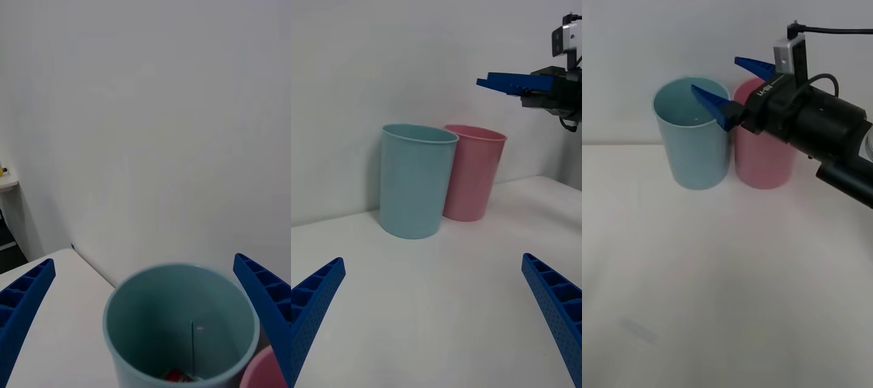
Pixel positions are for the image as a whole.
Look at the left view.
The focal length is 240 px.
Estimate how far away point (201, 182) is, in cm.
31.8
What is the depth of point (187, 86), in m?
0.293
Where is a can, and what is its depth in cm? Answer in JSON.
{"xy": [178, 375], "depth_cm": 38.8}
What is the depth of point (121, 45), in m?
0.367
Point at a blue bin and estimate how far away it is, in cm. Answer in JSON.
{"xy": [182, 328], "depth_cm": 36.7}
